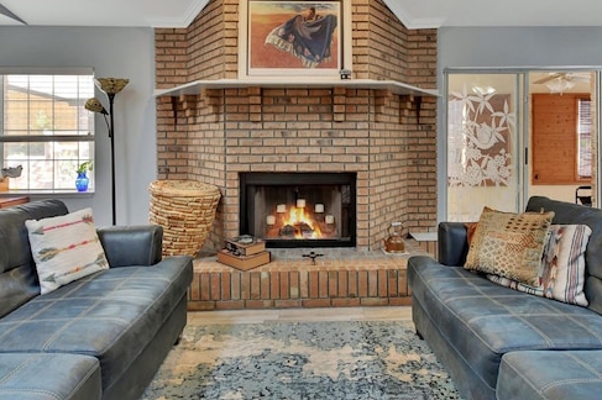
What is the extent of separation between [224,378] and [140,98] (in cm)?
301

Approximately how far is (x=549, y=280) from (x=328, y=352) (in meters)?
1.15

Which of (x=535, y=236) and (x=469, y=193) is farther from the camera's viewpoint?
(x=469, y=193)

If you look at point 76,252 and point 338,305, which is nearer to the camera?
point 76,252

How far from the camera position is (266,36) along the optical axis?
3.40 meters

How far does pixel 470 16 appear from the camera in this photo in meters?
3.86

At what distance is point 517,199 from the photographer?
164 inches

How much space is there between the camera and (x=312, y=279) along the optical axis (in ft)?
10.1

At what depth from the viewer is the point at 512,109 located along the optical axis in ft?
13.5

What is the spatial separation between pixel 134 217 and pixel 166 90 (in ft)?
4.37

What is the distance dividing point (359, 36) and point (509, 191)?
2.18 metres

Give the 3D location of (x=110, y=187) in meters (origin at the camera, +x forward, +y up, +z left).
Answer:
(4.27, 0.13, 1.85)

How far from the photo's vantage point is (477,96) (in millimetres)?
4133

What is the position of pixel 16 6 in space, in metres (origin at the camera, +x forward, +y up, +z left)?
(3.80, 1.68, 2.46)

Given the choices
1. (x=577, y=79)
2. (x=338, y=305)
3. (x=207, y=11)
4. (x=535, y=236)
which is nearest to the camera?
(x=535, y=236)

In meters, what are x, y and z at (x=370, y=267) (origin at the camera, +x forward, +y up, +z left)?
(3.10, -0.49, -0.50)

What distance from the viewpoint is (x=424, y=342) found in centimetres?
240

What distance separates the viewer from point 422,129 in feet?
13.3

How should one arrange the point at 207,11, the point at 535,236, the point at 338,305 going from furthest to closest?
the point at 207,11 > the point at 338,305 > the point at 535,236

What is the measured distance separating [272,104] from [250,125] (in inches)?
9.9

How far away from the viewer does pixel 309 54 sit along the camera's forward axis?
3397mm

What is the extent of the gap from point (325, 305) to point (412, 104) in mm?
2085

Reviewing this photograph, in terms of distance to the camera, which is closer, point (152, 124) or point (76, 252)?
point (76, 252)
